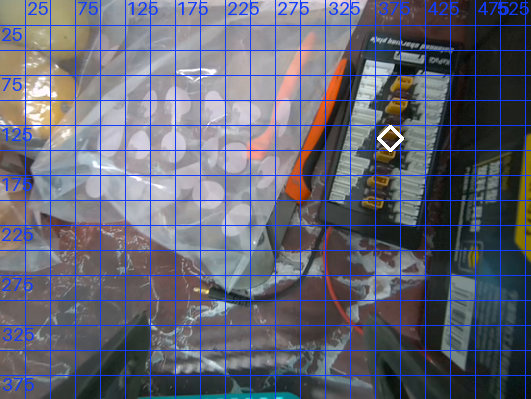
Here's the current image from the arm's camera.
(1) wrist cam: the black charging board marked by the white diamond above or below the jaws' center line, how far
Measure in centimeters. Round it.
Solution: up: 5 cm
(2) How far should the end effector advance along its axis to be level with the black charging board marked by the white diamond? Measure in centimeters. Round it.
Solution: approx. 10 cm
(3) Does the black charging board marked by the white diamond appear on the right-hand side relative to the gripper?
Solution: yep
